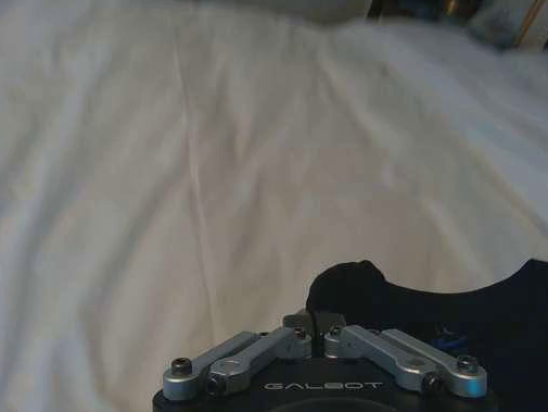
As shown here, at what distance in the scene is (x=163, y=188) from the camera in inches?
22.10

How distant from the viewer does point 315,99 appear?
90.8 centimetres

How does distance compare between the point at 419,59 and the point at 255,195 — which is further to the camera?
the point at 419,59

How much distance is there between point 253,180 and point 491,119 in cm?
59.5

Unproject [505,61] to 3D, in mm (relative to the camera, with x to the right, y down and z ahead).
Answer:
(692, -433, 1270)

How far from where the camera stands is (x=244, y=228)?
54.0 cm

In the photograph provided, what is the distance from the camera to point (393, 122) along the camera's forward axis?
0.877 m

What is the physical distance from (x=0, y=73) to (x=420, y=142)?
74.3cm

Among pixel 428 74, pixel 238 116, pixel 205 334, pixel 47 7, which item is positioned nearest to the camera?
pixel 205 334

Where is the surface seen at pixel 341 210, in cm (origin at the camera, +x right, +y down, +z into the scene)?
(9.8, 0.6, 61.7)

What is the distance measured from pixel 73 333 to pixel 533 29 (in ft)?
7.576

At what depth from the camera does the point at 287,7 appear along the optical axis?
326.8 centimetres

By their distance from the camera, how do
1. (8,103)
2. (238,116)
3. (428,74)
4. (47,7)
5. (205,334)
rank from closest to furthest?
(205,334) → (8,103) → (238,116) → (47,7) → (428,74)

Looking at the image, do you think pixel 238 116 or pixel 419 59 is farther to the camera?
pixel 419 59

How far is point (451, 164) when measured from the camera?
31.50 inches

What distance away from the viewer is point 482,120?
3.031 feet

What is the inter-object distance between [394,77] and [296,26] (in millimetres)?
371

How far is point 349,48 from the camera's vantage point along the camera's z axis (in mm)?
1258

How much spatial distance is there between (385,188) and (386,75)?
1.772 feet

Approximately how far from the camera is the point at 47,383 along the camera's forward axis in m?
0.343

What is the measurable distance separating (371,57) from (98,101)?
2.684ft

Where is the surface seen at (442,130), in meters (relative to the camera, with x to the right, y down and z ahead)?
(0.361, -0.161, 0.913)

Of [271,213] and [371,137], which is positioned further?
[371,137]
